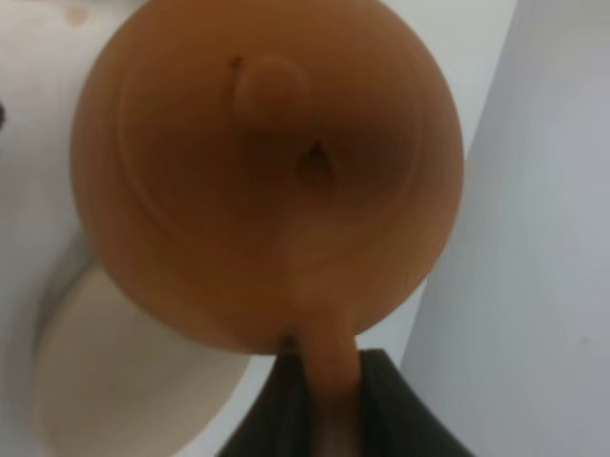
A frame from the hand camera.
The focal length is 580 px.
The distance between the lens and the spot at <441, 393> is 18.9 inches.
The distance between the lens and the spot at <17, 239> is 7.1 inches.
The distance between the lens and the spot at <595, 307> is 16.2 inches.
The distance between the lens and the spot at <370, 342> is 15.9 inches.
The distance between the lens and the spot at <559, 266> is 16.7 inches.
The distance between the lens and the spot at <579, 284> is 16.4 inches.
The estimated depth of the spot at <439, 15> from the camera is 13.4 inches.
